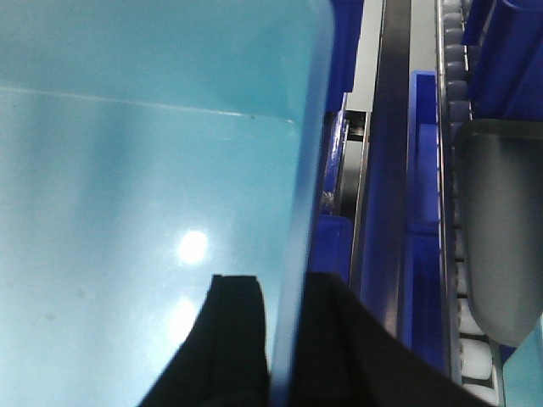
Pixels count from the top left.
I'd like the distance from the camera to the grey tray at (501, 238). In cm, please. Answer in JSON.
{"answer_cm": 39.0}

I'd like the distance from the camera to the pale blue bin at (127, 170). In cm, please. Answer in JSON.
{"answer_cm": 22.5}

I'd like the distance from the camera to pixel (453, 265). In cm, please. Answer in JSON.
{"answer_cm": 40.4}

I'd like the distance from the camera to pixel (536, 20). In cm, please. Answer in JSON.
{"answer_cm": 37.1}

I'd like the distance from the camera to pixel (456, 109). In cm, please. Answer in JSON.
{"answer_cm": 50.8}

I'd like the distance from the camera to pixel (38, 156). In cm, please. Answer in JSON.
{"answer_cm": 22.5}

